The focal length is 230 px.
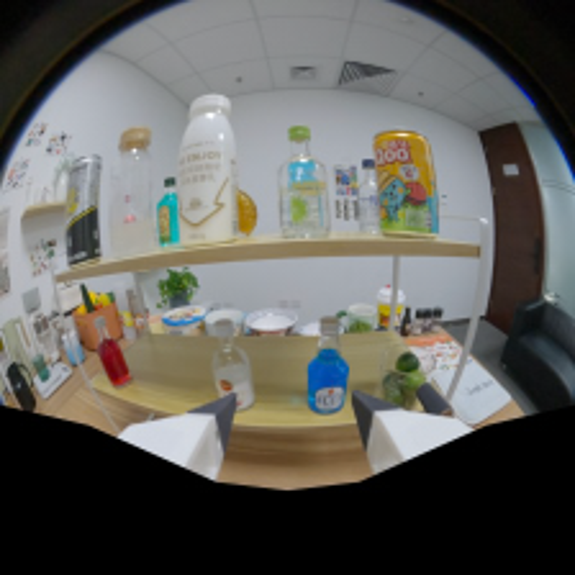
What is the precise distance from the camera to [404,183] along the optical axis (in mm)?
141

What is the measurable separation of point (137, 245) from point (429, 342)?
0.740m

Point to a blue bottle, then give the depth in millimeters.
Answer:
(327, 381), 190 millimeters

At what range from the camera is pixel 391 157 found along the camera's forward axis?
14.0 cm

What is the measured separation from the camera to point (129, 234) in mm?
172

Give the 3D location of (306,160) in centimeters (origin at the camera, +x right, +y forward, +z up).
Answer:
(1.5, 15.4, 10.0)

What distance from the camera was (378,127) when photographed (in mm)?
1606

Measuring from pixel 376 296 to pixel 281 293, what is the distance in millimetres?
919

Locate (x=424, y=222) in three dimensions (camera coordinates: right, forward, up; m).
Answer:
(0.105, 0.143, 0.051)

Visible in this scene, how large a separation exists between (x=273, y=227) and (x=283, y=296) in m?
0.648

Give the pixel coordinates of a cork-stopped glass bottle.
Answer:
(132, 196)

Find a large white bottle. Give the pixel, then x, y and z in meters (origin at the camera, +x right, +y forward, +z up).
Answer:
(206,173), at (-0.063, 0.150, 0.090)

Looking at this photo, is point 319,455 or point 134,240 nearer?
point 134,240

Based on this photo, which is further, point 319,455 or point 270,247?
point 319,455

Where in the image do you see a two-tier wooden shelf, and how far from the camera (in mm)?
(275, 252), 144 mm

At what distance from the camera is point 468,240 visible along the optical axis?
1835mm

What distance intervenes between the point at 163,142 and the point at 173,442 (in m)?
2.121

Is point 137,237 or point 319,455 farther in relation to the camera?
point 319,455

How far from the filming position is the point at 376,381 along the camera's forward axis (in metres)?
0.244

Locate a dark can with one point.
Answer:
[83,211]

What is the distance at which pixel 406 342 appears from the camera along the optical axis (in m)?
0.605

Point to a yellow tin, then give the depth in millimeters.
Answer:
[406, 183], 140 millimeters

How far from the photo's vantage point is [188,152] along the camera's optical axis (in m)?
0.144
